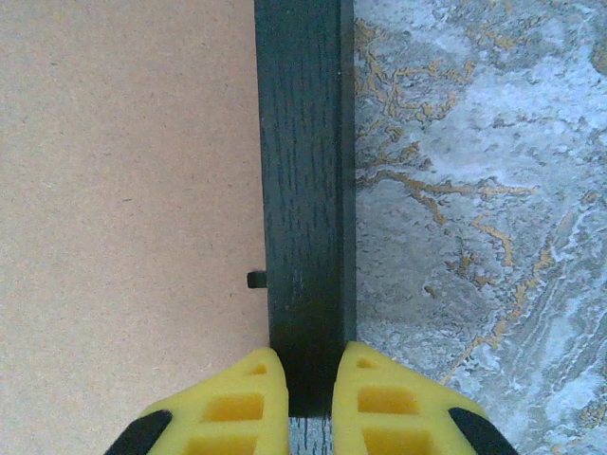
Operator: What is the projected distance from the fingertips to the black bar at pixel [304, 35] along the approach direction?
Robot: Roughly 2.2 centimeters
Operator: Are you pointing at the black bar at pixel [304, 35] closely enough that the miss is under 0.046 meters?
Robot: No
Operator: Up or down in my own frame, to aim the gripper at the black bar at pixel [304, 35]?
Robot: Up
